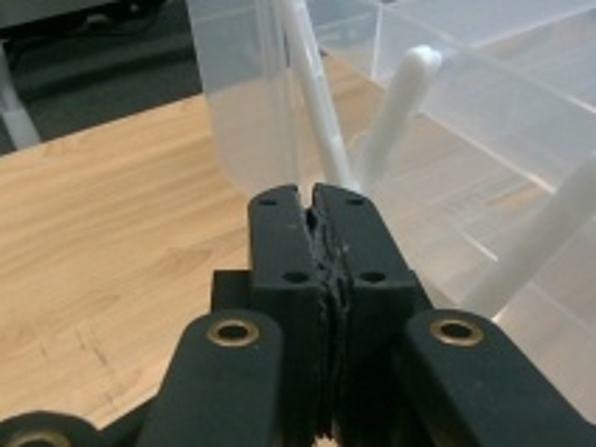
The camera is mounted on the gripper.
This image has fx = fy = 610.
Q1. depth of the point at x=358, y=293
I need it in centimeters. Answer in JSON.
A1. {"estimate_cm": 8.3}

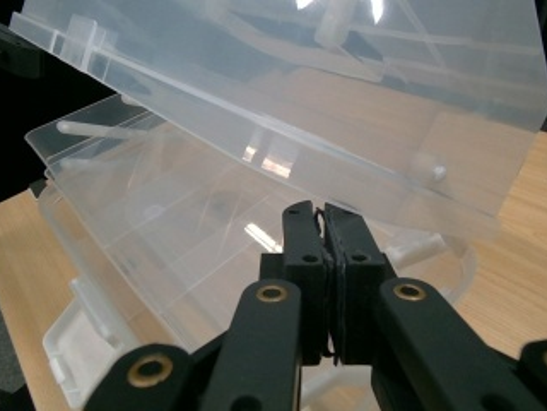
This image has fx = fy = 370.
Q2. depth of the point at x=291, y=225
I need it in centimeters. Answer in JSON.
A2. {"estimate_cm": 9.7}

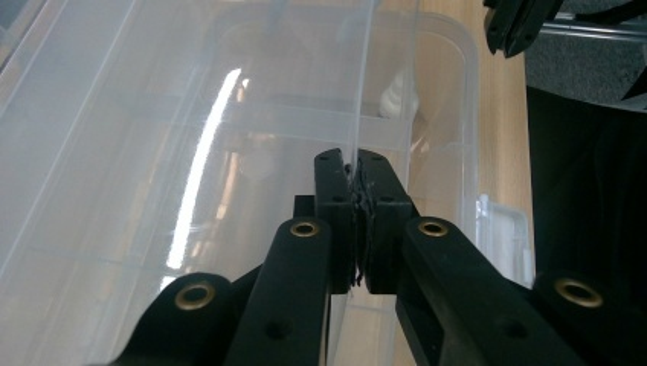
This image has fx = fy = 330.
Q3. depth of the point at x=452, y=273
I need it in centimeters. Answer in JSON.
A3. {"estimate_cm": 6.2}

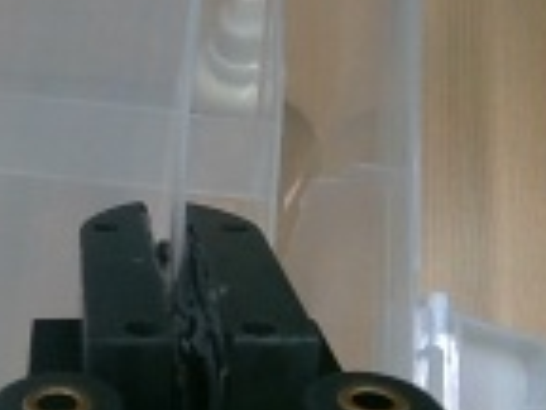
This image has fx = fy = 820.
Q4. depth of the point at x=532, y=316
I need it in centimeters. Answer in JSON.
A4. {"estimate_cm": 29.8}

